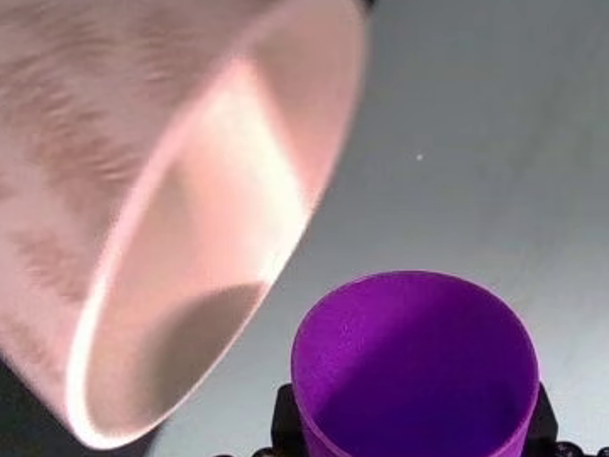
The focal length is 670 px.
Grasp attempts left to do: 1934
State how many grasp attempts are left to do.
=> There are 1934 grasp attempts left to do.
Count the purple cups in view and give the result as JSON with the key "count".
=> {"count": 1}
Estimate how far from the lens the cup located at <413, 407> is.
=> 17 cm
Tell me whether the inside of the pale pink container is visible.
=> Yes, the inside of the pale pink container is visible.
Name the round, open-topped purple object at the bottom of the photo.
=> It is a purple cup.
Distance of the point at <46, 214> relative to the cup located at <413, 407>?
=> 10 cm
